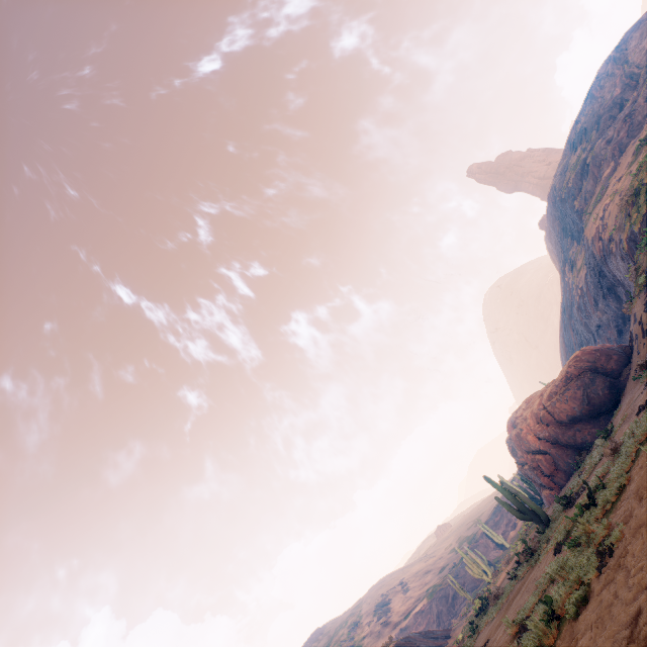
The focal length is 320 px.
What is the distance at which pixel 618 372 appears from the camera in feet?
63.7

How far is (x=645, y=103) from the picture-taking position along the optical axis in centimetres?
3725

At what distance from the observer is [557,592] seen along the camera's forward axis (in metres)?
6.18

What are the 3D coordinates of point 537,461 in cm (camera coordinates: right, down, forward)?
(1461, 943, 2211)

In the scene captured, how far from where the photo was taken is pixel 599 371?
20.0m

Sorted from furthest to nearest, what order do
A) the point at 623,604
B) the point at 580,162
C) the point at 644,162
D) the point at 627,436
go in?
the point at 580,162 > the point at 644,162 > the point at 627,436 > the point at 623,604

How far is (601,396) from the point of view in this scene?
19.3 metres

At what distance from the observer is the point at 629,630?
11.0ft

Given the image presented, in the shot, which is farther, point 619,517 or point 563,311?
point 563,311

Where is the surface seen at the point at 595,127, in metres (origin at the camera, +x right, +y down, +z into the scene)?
(40.42, -29.02, 48.00)

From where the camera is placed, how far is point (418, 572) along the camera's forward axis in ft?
213

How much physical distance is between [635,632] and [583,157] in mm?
63989

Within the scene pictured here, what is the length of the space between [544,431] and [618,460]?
14.9 metres

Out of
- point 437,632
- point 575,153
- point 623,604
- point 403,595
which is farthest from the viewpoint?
point 403,595

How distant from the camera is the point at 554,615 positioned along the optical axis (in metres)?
5.57

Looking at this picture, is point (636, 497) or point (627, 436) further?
point (627, 436)

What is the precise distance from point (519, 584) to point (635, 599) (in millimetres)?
11686

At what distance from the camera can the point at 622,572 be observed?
4.36 metres

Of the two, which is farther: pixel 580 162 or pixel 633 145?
pixel 580 162

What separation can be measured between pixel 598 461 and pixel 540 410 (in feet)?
35.9

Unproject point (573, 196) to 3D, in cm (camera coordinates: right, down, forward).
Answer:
(3932, -1994, 5084)

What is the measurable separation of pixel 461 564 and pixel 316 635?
42.5 meters

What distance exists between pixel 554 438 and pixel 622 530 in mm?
19251
